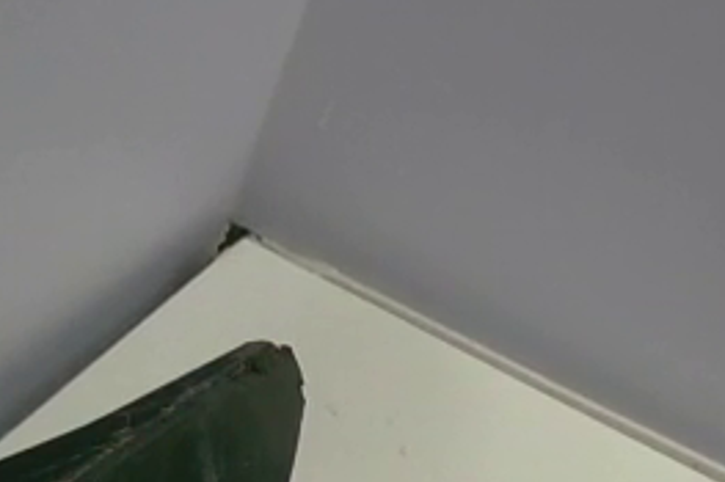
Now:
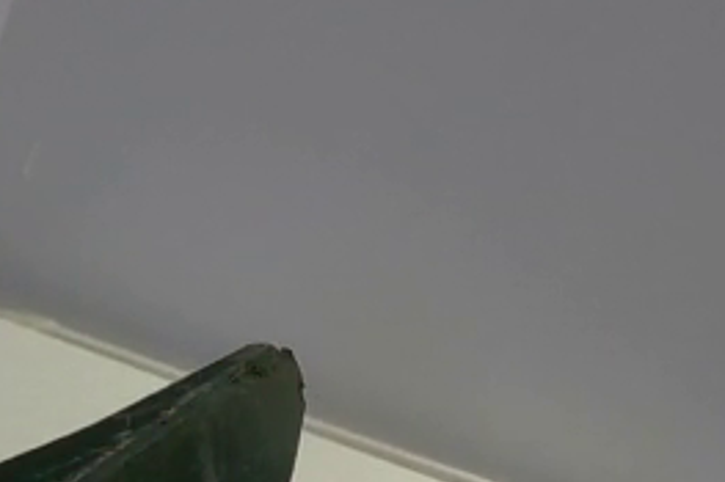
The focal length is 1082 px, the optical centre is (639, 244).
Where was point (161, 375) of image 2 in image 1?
[424, 329]
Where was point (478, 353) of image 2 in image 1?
out of view
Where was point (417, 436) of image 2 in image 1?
[660, 415]
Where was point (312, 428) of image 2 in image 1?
[560, 395]
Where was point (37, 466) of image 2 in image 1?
on the gripper
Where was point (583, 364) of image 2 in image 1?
out of view
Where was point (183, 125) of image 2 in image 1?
[462, 90]
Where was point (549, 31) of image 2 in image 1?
out of view
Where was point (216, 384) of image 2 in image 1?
on the gripper
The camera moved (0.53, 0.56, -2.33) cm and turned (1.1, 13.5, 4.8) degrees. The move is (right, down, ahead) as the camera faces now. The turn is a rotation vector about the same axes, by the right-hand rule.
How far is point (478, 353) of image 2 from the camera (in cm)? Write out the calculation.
In image 1: out of view, so can't triangulate
Estimated depth ≈ 82.7 cm
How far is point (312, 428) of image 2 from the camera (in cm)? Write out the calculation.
In image 1: (560, 395)
Lens distortion: small
With the camera's turn undone = (560, 395) rotated by (-1.1, -13.5, -4.8) degrees = (309, 441)
Shift in y = 441 - 428 = 13 px
Pixels from centre = 441 - 244 = 197 px
Depth = (focal length * move down - pixels from centre * move ahead) / shift = (1082 * 0.56 - 197 * (-2.33)) / 13 = (605.92 - (-459.01)) / 13 = 1064.93 / 13 = 81.9 cm
